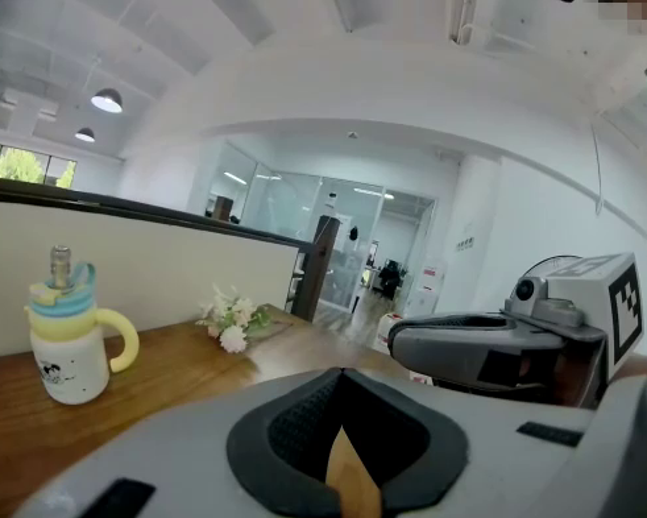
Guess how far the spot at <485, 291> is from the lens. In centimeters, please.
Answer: 112.4
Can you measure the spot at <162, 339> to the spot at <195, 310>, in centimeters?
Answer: 14.9
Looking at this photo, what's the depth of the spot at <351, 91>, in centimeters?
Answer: 150.3
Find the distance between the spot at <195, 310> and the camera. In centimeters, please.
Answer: 52.0
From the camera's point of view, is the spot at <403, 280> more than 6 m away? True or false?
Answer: false
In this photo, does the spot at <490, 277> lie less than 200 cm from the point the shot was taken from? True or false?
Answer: true
